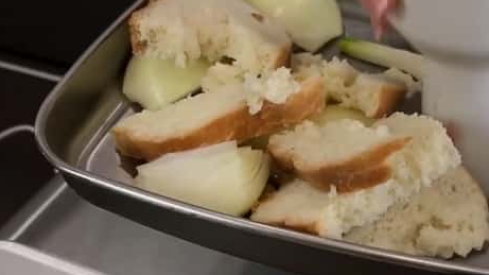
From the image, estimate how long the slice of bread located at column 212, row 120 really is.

10 cm

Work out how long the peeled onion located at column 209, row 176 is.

6 cm

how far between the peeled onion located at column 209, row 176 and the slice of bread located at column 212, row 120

3 cm

